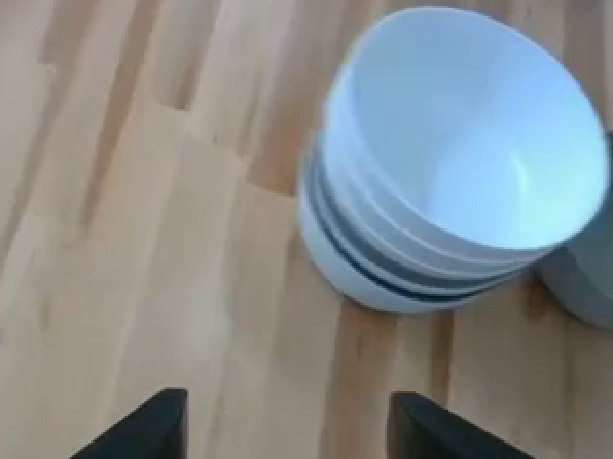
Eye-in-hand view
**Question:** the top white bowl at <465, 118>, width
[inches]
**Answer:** 6.0 inches

